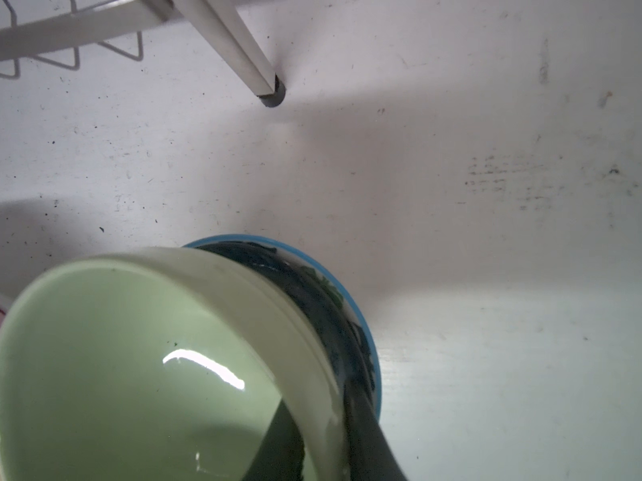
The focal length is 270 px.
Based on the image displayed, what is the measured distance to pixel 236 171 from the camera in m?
0.17

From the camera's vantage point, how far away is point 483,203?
146 millimetres

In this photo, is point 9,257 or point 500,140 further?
point 9,257

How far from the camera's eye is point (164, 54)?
170mm

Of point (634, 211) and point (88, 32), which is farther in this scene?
point (634, 211)

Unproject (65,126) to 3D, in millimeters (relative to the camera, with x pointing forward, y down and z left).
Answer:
(187, -74, 176)

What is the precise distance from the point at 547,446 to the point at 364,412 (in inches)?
5.93

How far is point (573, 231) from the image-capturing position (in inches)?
5.50

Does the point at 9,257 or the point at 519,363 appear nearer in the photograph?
the point at 519,363

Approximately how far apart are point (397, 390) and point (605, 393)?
0.357 ft

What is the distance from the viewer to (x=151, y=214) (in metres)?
0.18

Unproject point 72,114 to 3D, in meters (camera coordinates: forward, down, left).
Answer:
(0.186, -0.081, 0.170)

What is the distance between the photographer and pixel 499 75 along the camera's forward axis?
14.0 centimetres

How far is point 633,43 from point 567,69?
30 millimetres

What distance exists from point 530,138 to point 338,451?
16.2 centimetres

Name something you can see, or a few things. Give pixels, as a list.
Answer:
- pale green bowl [128, 353]
- blue-rimmed bowl [365, 336]

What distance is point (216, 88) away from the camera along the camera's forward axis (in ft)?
0.55

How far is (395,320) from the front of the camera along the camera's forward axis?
159mm
